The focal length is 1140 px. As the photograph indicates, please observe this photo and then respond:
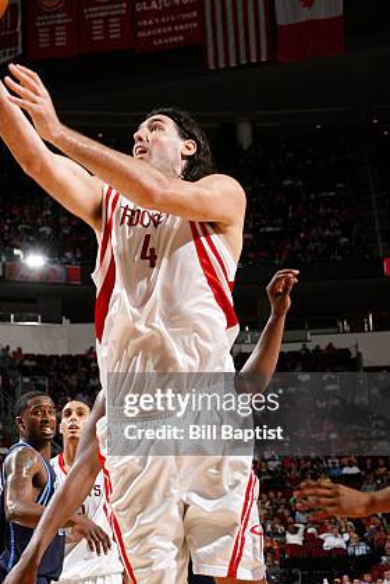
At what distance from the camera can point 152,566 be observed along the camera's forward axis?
376 cm

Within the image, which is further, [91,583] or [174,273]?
[91,583]

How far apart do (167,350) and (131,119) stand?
2600cm

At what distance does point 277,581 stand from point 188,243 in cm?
1291

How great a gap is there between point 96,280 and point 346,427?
16605 millimetres

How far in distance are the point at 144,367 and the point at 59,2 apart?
2207 centimetres

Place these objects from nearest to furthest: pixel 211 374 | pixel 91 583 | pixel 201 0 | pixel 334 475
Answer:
1. pixel 211 374
2. pixel 91 583
3. pixel 334 475
4. pixel 201 0

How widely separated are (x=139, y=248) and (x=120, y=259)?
81mm

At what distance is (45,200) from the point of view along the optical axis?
2933cm

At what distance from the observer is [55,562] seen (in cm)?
561

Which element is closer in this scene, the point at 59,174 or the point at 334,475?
the point at 59,174

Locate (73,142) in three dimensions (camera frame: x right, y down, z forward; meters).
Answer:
(-0.39, -0.48, 3.68)

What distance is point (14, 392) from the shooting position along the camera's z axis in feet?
78.0

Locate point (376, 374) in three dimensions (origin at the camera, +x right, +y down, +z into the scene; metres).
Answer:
(3.89, 1.76, 24.55)

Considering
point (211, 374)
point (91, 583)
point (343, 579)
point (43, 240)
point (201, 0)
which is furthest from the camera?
point (43, 240)

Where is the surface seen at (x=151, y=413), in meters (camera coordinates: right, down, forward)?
(-0.15, 0.41, 3.91)

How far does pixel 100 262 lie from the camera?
4.15 metres

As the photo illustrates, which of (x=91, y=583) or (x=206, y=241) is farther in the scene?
(x=91, y=583)

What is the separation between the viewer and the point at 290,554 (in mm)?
16725

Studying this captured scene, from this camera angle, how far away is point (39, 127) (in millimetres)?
3679

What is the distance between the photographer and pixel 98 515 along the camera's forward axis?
7.48 m

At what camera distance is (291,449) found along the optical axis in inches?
800

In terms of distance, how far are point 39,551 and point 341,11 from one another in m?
20.3
